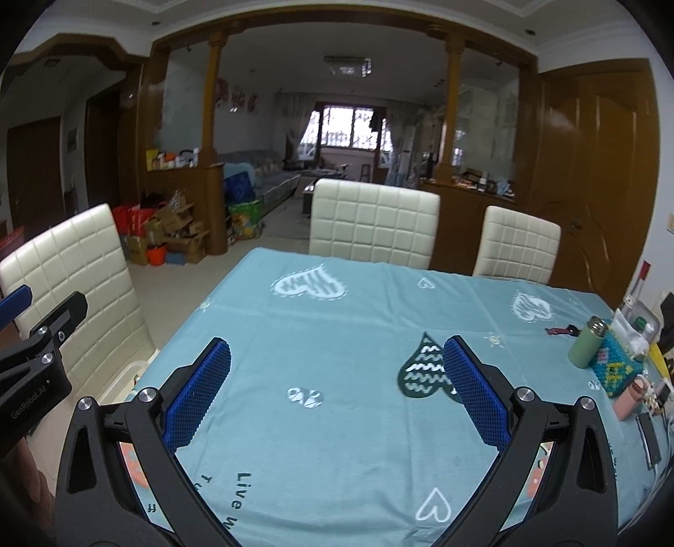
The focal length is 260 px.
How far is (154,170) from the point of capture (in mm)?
1964

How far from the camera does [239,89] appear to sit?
10.956ft

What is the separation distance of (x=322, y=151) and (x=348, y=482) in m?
5.550

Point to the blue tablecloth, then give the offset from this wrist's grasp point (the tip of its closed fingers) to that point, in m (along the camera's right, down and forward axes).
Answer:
[358, 320], offset (0.042, 0.060, 0.364)

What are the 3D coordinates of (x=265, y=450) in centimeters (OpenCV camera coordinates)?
(-8.4, 21.4, 24.6)

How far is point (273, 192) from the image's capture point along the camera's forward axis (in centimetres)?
352.8

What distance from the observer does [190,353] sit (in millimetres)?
364

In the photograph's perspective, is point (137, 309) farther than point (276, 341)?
Yes

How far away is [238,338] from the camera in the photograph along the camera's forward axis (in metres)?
0.414

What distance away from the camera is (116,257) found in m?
0.511

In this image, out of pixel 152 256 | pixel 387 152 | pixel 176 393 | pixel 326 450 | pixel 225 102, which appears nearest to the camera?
pixel 176 393

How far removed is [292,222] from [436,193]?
2016 mm

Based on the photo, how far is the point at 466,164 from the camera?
222.6 centimetres

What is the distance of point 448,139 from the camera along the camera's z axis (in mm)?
1745

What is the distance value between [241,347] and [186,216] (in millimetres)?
2165

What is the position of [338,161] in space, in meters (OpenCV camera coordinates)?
(0.033, -2.286, 5.130)

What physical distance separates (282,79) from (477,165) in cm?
394.6
